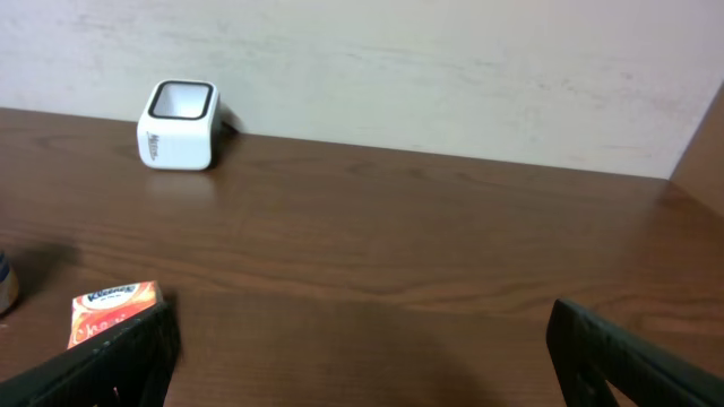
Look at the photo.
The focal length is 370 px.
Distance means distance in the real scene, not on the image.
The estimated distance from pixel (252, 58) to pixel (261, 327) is 41.4 cm.
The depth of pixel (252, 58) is 54.6 cm.
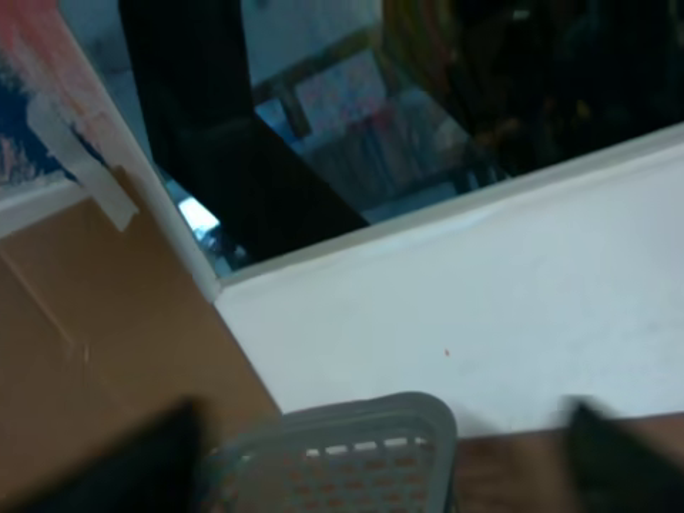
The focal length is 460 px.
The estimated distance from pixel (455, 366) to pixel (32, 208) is 60.1 cm.
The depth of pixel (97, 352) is 60.6 cm.
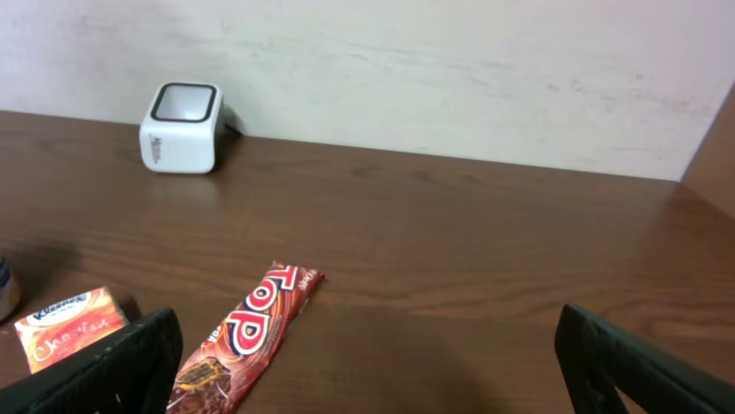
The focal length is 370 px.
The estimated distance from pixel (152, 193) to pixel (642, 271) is 56.5 cm.
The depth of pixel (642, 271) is 40.6 cm.
